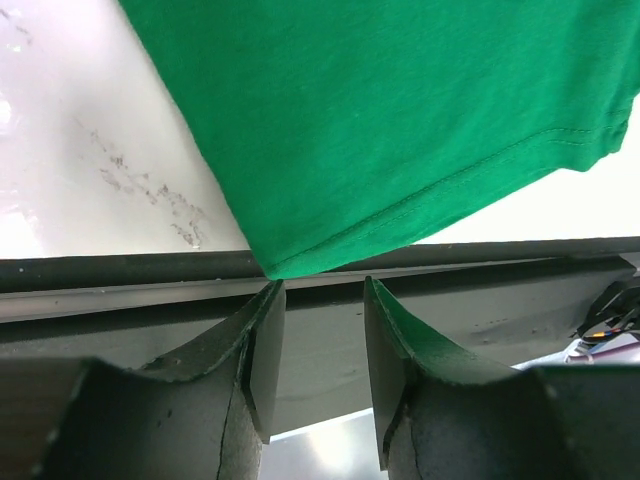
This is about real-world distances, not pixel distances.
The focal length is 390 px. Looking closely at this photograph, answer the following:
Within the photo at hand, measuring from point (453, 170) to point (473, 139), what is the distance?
13mm

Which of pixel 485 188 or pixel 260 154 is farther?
pixel 485 188

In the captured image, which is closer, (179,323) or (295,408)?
(179,323)

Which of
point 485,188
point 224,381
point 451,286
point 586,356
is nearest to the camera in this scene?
point 224,381

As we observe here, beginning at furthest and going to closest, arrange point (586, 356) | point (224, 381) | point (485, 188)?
point (586, 356) → point (485, 188) → point (224, 381)

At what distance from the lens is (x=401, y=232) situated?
0.530 feet

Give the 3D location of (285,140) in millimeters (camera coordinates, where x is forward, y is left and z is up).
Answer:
(115, 12, 30)

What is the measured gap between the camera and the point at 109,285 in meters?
0.134

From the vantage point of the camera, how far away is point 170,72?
0.091 metres

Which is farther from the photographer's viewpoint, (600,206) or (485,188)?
(600,206)

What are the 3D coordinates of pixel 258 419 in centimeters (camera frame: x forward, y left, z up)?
(9.7, 1.7, -4.4)

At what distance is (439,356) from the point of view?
79 millimetres

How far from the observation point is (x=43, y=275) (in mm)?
123

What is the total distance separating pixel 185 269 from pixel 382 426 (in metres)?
0.086

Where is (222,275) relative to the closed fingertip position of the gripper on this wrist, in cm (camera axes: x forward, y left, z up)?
(0.2, 3.8, 0.5)

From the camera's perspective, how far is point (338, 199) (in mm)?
138

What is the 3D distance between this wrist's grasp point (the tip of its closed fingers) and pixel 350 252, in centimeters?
2.0

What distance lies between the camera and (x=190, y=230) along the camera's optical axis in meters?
0.123

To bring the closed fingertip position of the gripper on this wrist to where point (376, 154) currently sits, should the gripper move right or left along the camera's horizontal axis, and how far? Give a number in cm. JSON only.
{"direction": "right", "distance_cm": 1.9}

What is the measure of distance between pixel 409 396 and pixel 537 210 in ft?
0.556

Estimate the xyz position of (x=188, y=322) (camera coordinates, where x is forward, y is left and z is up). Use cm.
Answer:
(14.9, 5.3, -3.1)

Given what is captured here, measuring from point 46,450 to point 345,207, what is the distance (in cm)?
11.8

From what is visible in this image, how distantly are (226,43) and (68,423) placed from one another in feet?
0.283

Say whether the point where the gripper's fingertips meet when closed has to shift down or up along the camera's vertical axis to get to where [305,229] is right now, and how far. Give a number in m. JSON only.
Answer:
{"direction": "up", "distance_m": 0.023}

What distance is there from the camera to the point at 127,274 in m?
0.134

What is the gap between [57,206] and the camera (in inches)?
3.98
